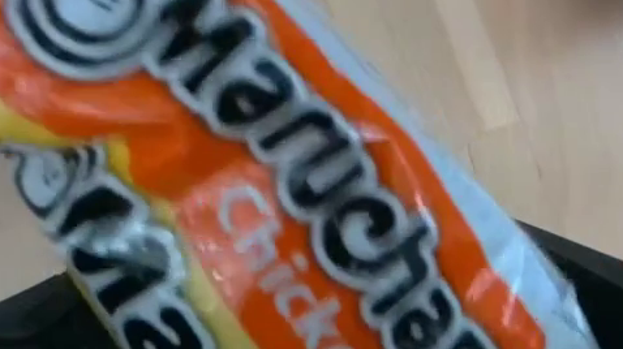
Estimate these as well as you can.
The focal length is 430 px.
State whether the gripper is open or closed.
Open, around the packet
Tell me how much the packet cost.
Can't tell from the photo
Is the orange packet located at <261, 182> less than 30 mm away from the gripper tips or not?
nope
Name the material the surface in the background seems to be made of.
Light-coloured wood
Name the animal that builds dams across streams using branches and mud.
The beaver
